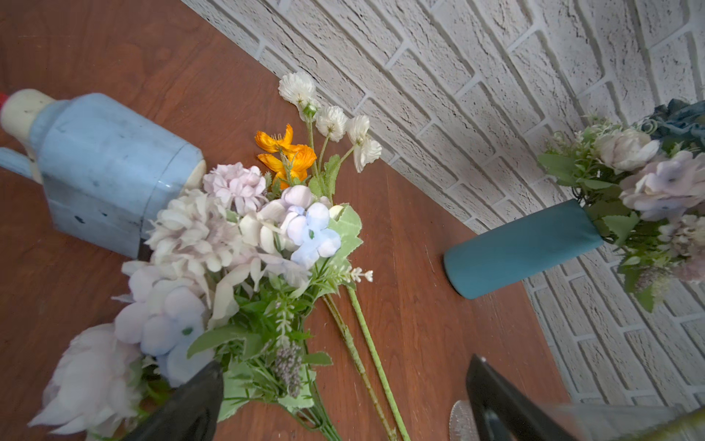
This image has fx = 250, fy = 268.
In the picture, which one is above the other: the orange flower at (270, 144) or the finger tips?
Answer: the orange flower at (270, 144)
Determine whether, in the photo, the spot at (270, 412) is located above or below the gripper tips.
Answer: below
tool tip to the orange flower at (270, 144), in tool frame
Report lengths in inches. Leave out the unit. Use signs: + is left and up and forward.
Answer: (+3.3, +1.7, +9.4)
